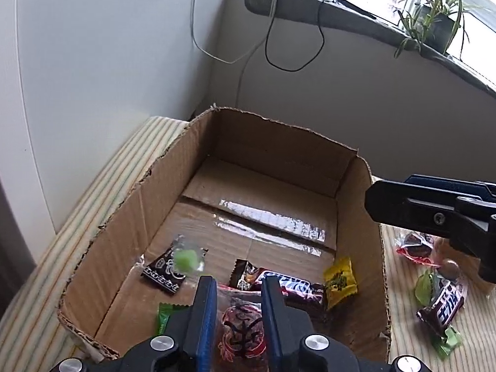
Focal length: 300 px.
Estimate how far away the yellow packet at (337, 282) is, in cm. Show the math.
Real size ≈ 2.4 cm
Opposite edges: (324, 286), (355, 278)
Size in pixels = √((355 - 324)² + (286 - 278)²) = 32 px
Depth = focal length × real size / size in pixels = 300 × 2.4 / 32 = 22.5 cm
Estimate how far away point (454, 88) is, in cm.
60.6
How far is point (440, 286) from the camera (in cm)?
25.1
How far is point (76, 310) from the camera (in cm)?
13.9
